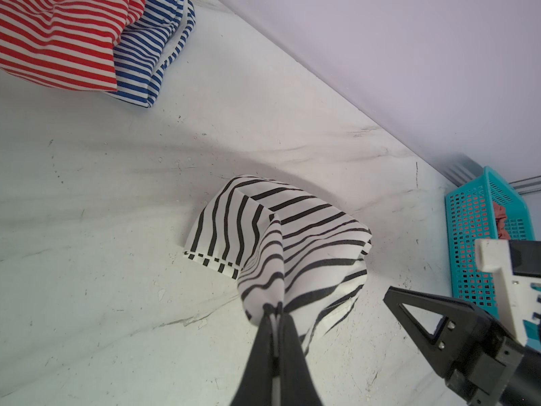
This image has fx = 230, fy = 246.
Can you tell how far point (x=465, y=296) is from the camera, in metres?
I'd say 0.493 m.

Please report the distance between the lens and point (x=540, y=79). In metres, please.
Estimated at 0.387 m.

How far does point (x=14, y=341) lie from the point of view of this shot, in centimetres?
I'd estimate 19.4 cm.

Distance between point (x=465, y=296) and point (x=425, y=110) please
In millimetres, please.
roughly 397 mm

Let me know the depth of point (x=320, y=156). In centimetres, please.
40.6 cm from the camera.

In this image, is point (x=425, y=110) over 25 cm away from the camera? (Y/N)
Y

